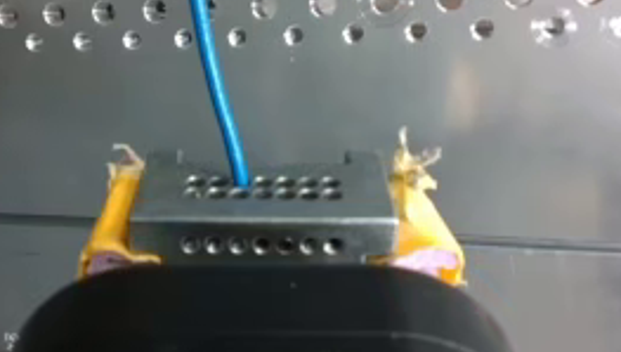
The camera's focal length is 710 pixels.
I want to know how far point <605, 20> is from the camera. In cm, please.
21.6
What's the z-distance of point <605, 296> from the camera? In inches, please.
9.4
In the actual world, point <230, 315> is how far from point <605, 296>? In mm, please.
191
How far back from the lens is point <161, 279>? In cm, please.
8.5
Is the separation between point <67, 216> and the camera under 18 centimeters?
No
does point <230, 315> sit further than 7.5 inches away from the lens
No
